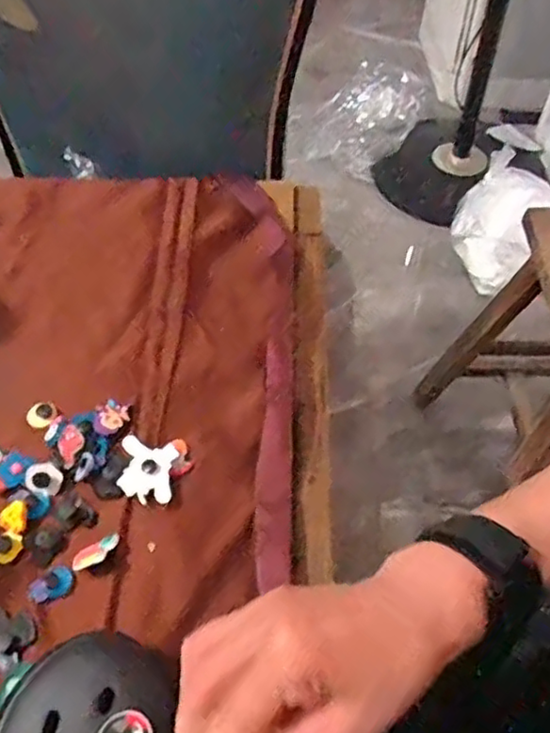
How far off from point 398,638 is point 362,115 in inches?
56.96

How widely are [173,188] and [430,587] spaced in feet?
1.53

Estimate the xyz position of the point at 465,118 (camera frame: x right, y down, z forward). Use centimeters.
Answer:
(44.2, -57.6, 149.4)

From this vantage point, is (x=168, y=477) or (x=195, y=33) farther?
(x=195, y=33)

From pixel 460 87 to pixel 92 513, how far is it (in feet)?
4.50

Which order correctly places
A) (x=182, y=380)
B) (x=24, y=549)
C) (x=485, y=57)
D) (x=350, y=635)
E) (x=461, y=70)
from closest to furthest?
(x=350, y=635)
(x=24, y=549)
(x=182, y=380)
(x=485, y=57)
(x=461, y=70)

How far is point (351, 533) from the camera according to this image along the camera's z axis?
1072 mm

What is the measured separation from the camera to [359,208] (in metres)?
1.48

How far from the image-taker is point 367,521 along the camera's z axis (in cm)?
107.4

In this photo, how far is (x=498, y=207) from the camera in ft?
4.07

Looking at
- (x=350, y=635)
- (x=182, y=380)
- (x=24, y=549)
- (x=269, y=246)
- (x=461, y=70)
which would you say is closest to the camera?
(x=350, y=635)

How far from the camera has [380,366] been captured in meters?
1.13

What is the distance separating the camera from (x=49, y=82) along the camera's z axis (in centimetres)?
62.7

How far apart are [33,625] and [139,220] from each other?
0.36 m

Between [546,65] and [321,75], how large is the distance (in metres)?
0.50

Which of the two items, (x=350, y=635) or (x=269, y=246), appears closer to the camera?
(x=350, y=635)

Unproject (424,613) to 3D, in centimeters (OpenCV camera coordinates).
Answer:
(6.8, 11.3, 29.5)

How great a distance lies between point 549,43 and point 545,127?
8.64 inches

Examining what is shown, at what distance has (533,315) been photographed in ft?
3.15

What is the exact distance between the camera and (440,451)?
3.783 ft

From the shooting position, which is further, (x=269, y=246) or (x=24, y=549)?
(x=269, y=246)

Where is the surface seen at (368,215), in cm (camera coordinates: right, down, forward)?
(21.4, -34.4, 147.6)

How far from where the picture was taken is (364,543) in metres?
1.06
